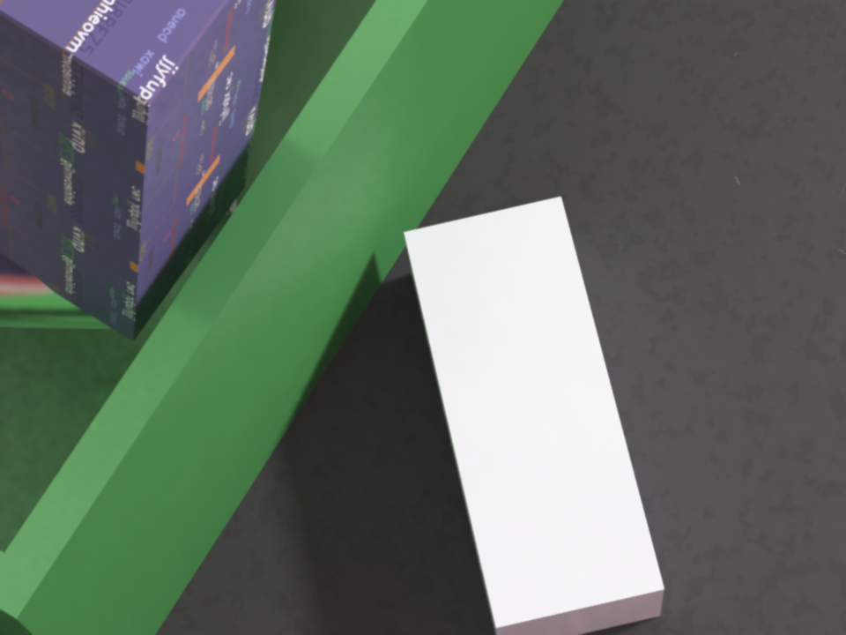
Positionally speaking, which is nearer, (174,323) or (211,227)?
(174,323)

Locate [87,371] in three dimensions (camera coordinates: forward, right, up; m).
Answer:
(0.719, -0.109, -0.018)

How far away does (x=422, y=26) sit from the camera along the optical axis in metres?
0.633

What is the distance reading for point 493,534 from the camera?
0.658 metres

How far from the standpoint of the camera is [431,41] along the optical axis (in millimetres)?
648

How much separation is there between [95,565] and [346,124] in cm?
14.0

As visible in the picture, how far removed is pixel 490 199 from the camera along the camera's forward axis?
73.4 centimetres

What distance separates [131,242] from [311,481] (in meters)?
0.154

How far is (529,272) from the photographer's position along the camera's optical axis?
68.7 centimetres

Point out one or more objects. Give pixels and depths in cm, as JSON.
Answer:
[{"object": "block", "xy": [533, 423], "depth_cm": 67.0}]

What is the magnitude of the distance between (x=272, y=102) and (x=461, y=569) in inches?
6.83

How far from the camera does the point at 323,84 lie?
0.619m

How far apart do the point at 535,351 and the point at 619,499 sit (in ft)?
0.174

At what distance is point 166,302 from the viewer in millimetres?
726

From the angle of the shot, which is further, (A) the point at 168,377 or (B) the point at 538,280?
(B) the point at 538,280

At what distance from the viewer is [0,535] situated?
2.300 feet

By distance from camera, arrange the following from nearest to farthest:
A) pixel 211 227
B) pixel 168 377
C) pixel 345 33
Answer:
pixel 168 377, pixel 211 227, pixel 345 33

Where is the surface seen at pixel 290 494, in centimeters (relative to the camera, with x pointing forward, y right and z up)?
(70.3, -4.2, -5.6)
